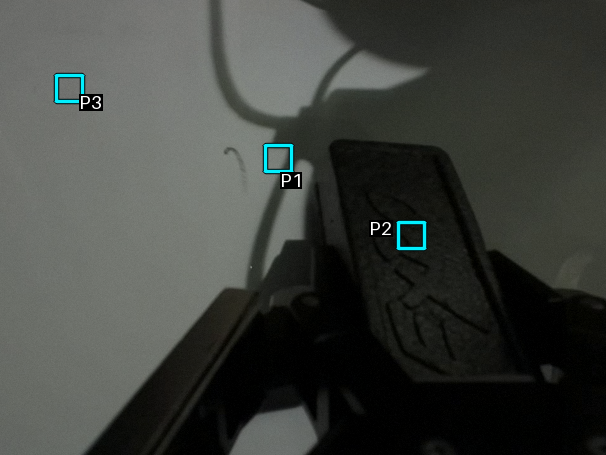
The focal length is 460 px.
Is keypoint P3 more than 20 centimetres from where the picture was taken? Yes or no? yes
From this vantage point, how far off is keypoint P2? ~14 centimetres
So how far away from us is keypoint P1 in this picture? ~23 centimetres
